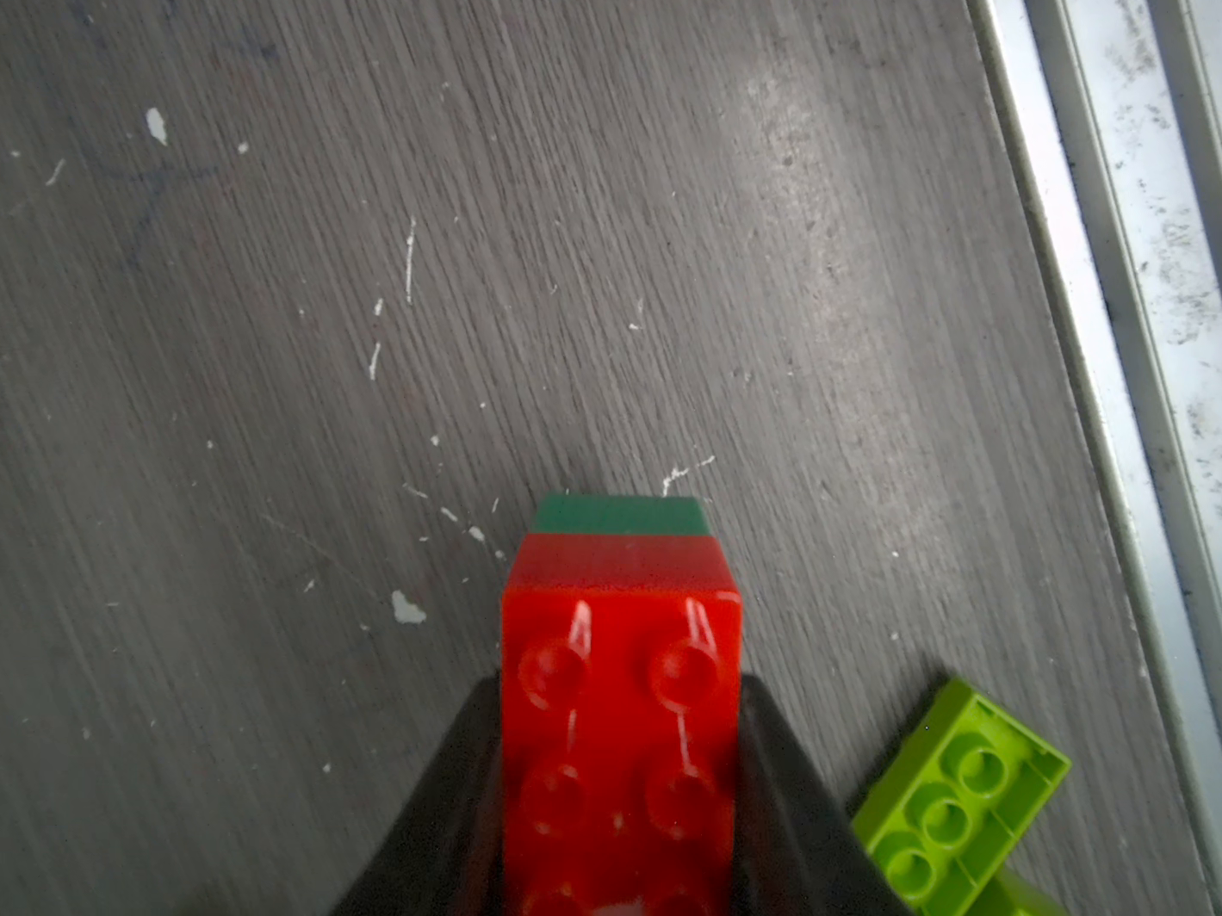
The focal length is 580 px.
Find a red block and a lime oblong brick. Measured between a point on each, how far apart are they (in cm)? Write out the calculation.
Red block: pixel (623, 608), depth ≈ 7.1 cm
Lime oblong brick: pixel (973, 776), depth ≈ 15.7 cm
Offset across the image ≈ 12.3 cm
Depth offset = 15.7 - 7.1 = 8.6 cm
Distance = √(offset across the image² + depth offset²) = √(12.3² + 8.6²) = 15.0 cm
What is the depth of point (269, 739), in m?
0.163
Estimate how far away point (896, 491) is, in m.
0.159
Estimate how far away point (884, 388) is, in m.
0.157
